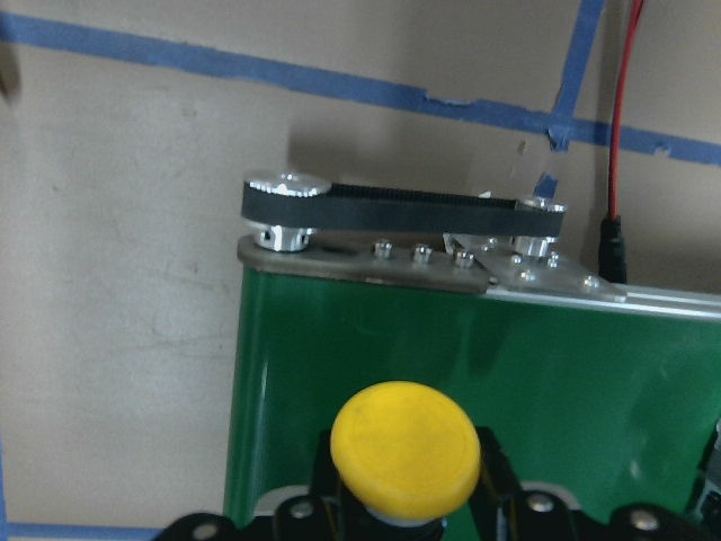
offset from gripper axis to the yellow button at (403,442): Left by 2 millimetres, up by 15 millimetres.
